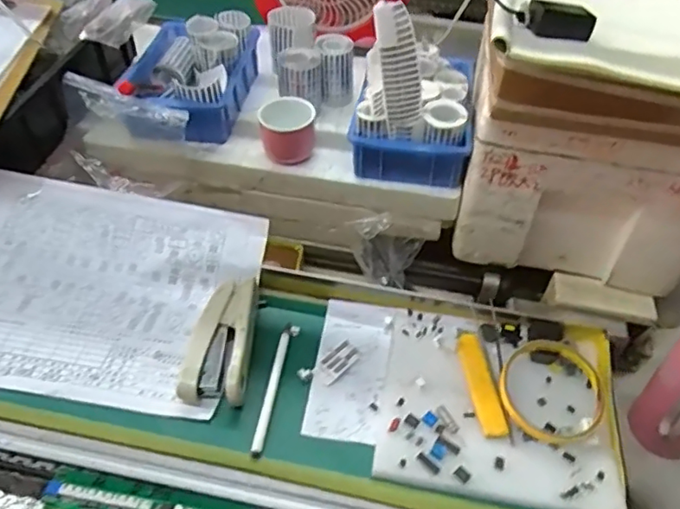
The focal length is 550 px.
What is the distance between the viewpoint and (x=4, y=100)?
562mm

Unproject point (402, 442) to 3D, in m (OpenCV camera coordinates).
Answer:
(0.051, 0.147, 0.440)

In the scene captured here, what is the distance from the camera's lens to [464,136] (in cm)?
56.9

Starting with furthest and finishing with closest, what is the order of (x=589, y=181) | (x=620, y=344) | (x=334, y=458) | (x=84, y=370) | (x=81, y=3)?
1. (x=81, y=3)
2. (x=620, y=344)
3. (x=589, y=181)
4. (x=84, y=370)
5. (x=334, y=458)

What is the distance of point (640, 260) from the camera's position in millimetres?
591

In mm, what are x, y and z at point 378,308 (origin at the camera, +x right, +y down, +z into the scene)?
(39, 50, 534)

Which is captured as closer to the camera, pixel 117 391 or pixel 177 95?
pixel 117 391

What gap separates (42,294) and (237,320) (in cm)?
19.6

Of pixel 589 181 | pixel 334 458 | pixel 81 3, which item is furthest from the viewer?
pixel 81 3

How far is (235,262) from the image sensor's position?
54.3cm

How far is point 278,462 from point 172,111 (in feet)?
1.283

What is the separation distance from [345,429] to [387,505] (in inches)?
2.57

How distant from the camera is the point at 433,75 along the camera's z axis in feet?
2.038

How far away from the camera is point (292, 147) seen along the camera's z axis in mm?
620

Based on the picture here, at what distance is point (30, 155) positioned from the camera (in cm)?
63.6

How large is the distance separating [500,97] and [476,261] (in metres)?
0.217

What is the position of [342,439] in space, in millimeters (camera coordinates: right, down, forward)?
(3, 147, 453)

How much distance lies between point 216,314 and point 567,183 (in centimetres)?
36.6

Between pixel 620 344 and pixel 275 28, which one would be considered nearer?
pixel 620 344

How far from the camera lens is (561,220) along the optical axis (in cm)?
58.4

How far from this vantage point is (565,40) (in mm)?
442

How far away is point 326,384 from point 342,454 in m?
0.063

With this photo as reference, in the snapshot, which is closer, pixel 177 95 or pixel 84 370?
pixel 84 370
